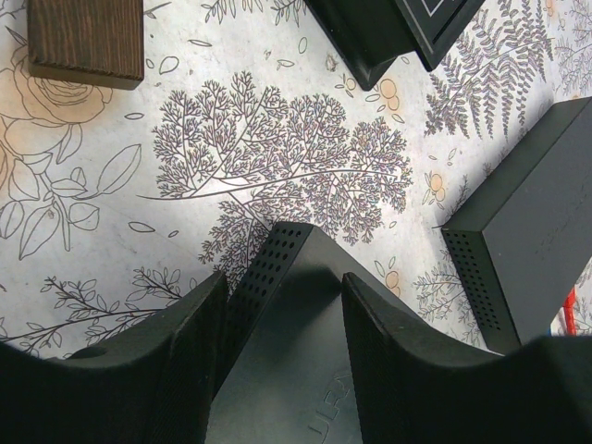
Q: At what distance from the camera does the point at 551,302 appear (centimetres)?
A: 25.2 centimetres.
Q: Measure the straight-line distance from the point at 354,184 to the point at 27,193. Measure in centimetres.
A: 12.9 centimetres.
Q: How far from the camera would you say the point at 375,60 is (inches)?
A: 7.1 inches.
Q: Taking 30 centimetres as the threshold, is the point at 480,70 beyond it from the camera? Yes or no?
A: No.
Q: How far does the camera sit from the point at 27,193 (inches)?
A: 4.5 inches.
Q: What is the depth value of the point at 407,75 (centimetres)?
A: 20.4 centimetres.
